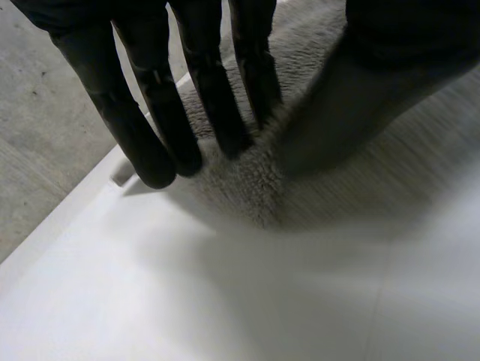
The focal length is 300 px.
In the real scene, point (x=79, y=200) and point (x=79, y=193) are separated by 0.03 meters, point to point.
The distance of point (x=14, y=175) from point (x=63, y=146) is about 0.09 meters.
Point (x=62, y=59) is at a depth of 0.52 meters.
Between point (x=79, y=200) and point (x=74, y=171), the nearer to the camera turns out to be point (x=79, y=200).
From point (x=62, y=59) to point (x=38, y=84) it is 0.07 meters.
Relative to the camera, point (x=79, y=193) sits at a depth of 0.49 meters.
